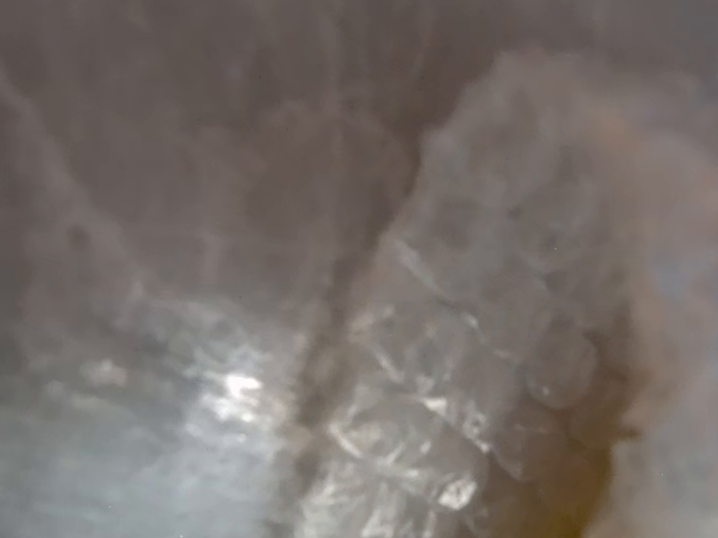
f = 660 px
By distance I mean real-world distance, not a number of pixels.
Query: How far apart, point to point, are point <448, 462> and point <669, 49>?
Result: approx. 5.0 cm
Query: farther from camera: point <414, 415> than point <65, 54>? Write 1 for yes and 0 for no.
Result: 1
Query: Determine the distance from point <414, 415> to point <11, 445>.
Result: approx. 4.1 cm
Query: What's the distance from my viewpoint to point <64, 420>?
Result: approx. 6.4 cm
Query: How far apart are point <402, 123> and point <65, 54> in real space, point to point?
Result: approx. 2.6 cm
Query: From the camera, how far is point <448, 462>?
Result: approx. 8.2 cm
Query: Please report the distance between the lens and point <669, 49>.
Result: approx. 6.5 cm
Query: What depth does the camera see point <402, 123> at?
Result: approx. 6.1 cm
